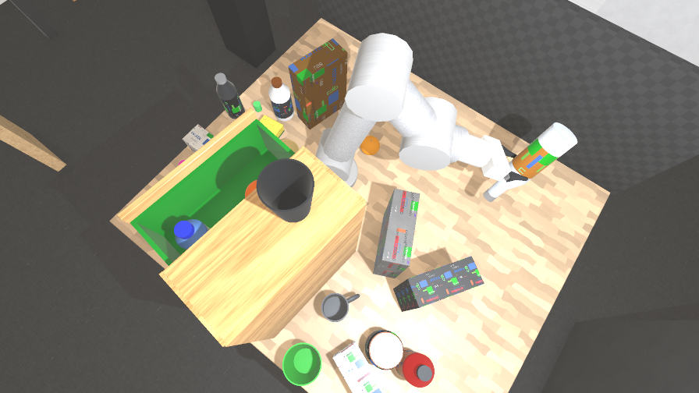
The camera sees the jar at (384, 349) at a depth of 81.5 cm.
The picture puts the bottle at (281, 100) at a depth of 103.2 cm.
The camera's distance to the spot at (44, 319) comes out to 167.0 cm.
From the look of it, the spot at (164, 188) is 62.3 cm from the camera.
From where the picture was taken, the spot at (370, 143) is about 105.4 cm away.
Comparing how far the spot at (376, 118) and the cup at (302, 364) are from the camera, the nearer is the spot at (376, 118).
